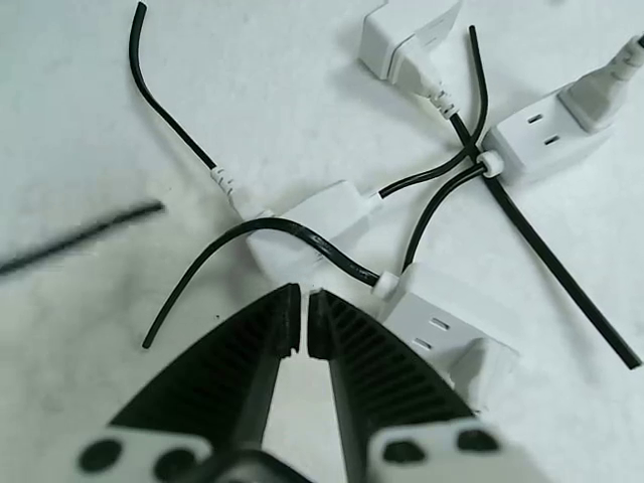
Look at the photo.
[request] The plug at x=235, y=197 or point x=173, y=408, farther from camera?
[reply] Ranking the plug at x=235, y=197 and point x=173, y=408 by depth, the farther comes out as the plug at x=235, y=197.
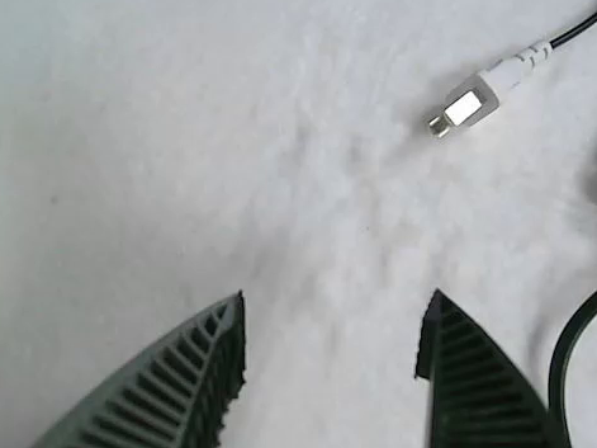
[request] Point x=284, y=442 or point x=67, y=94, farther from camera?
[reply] Ranking point x=284, y=442 and point x=67, y=94 by depth, the farther comes out as point x=67, y=94.
